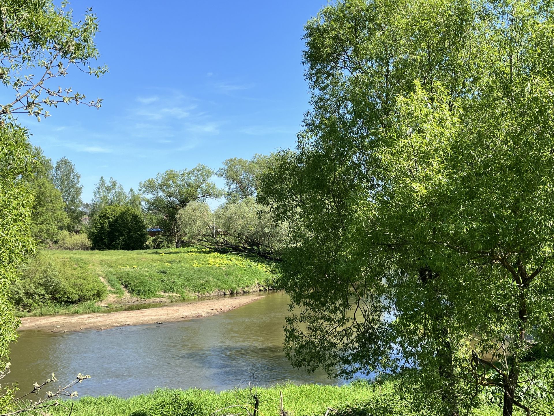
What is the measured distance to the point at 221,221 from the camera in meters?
44.8

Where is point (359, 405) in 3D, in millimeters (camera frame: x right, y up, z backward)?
(2064, -4958, -9898)

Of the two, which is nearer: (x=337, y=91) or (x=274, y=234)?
(x=337, y=91)

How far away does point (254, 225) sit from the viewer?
41750 millimetres

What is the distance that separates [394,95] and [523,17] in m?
2.77

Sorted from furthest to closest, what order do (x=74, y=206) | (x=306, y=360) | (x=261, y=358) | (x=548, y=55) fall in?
(x=74, y=206) > (x=261, y=358) > (x=306, y=360) > (x=548, y=55)

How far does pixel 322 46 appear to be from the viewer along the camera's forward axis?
11797mm

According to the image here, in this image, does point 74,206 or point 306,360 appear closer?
point 306,360

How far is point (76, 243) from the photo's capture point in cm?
5578

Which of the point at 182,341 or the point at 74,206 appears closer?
the point at 182,341

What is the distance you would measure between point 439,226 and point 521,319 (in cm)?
193

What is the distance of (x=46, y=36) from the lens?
6.79 m

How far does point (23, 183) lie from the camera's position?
7035mm

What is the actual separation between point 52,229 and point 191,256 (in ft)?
41.5

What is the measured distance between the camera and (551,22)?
21.8 ft

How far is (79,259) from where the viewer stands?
1286 inches

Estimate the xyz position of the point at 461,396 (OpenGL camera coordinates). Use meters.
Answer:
(3.13, -3.19, -6.68)

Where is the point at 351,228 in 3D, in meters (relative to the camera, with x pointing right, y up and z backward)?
(1.37, -0.38, -7.27)

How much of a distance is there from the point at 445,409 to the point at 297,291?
467 centimetres

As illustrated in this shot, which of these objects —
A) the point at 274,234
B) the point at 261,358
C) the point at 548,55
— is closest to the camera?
the point at 548,55

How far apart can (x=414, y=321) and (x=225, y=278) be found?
2752cm

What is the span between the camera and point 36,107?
556 cm

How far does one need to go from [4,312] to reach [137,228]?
53418 millimetres
